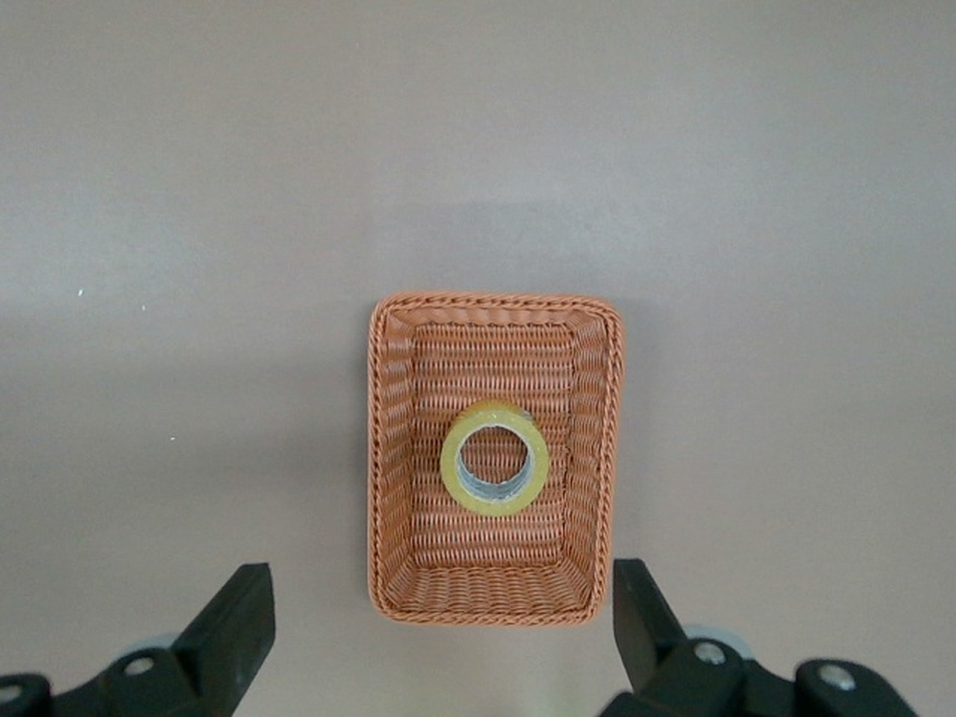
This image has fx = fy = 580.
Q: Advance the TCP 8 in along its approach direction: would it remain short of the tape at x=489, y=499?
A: yep
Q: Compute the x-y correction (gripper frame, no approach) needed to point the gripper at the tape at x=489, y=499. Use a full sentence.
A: The in-plane displacement from the gripper axis to the tape at x=489, y=499 amounts to 2.2 cm to the right and 13.4 cm down.
